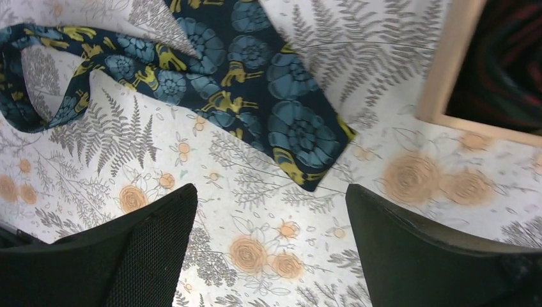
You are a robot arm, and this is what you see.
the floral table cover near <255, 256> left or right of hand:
left
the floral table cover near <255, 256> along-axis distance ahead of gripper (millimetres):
21
